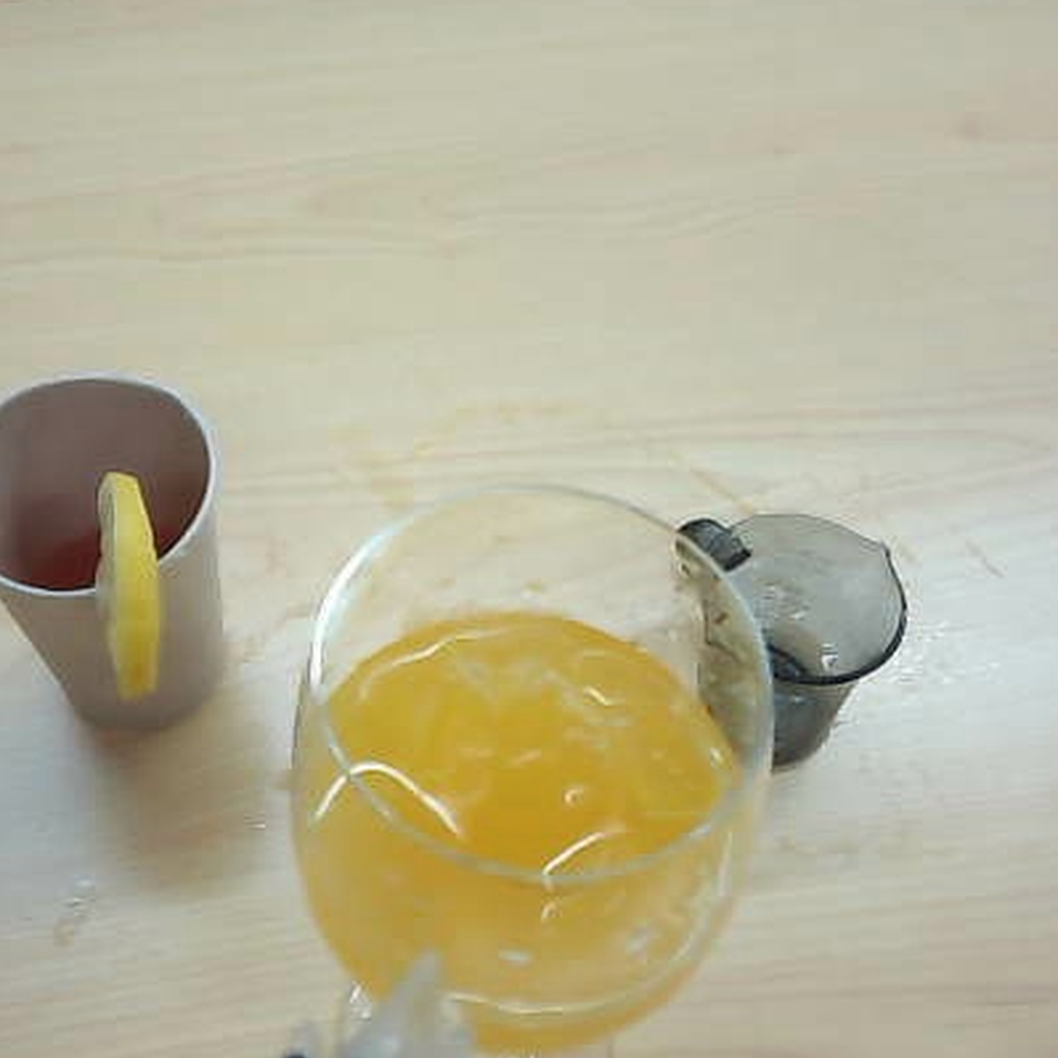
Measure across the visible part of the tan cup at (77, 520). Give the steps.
True size ~ 10.2 cm
Endpoints: (72, 378), (86, 717)
Size in the image = sqrt((86 - 72)**2 + (717 - 378)**2) = 339 px
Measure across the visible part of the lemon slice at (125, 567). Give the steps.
True size ~ 5.4 cm
Endpoints: (117, 472), (137, 697)
Size in the image = sqrt((137 - 117)**2 + (697 - 472)**2) = 226 px
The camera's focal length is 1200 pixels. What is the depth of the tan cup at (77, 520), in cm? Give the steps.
Distance = focal length * true size / size in the image = 1200 * 10.2 / 339 = 36.1 cm
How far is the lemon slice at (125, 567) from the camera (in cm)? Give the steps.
Distance = focal length * true size / size in the image = 1200 * 5.4 / 226 = 28.7 cm
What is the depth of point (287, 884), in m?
0.355
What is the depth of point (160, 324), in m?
0.479
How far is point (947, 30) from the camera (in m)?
0.603
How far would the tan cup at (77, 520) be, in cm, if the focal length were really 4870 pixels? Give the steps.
Distance = focal length * true size / size in the image = 4870 * 10.2 / 339 = 146.5 cm
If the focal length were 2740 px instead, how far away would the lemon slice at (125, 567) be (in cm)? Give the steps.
Distance = focal length * true size / size in the image = 2740 * 5.4 / 226 = 65.5 cm
